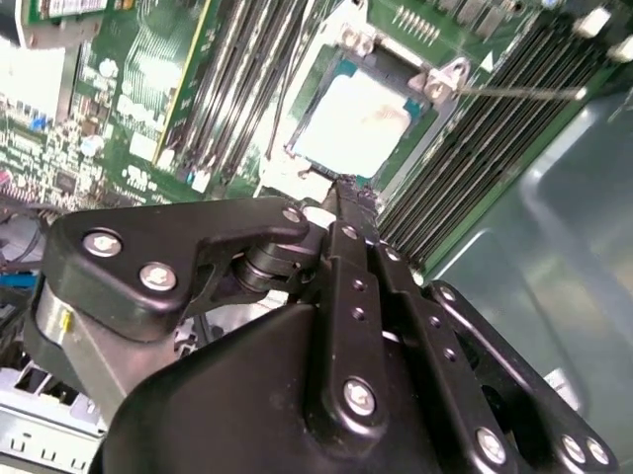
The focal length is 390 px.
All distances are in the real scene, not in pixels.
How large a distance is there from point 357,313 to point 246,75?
0.477ft

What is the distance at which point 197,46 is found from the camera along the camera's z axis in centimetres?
15.8

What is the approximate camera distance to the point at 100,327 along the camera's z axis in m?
0.07

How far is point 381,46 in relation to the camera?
0.18 m

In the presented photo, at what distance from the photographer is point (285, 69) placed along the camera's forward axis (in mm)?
186

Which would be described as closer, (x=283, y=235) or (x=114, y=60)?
(x=283, y=235)

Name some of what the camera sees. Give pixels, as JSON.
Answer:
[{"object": "thin wire locking lever", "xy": [514, 91]}]

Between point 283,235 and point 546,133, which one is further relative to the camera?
point 546,133

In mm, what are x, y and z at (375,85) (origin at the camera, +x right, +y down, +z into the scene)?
(28, -70, 183)

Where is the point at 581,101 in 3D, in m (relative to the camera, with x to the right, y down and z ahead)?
(0.127, -0.064, 0.185)

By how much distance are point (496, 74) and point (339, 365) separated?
0.564 feet

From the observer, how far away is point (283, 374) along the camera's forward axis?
2.69 inches

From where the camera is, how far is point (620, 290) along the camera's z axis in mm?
135

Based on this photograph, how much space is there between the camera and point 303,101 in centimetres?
19.3

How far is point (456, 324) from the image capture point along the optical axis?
10.9 centimetres

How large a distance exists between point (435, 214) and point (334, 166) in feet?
0.21

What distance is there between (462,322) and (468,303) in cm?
1.2

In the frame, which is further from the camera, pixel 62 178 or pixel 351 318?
pixel 62 178
